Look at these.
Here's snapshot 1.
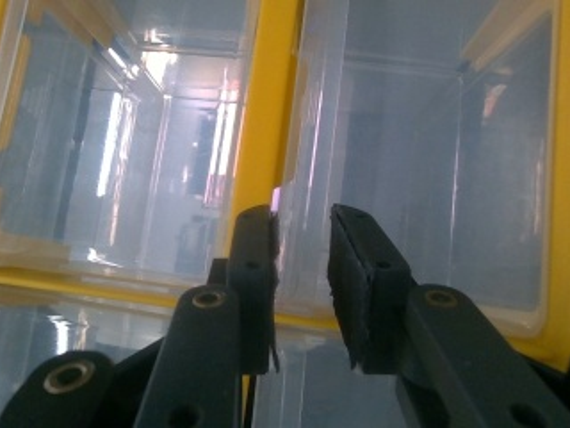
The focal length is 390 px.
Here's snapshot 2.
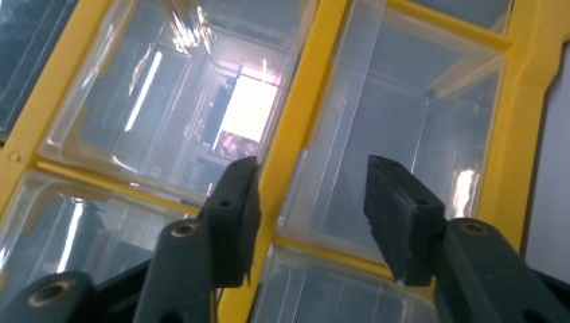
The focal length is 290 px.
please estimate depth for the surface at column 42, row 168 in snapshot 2 109 millimeters.
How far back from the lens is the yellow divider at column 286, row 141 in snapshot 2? 122 millimeters.
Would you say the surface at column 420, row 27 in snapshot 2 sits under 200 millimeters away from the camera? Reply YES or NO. YES.
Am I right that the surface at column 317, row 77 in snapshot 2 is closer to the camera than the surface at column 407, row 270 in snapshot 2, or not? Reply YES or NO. NO.
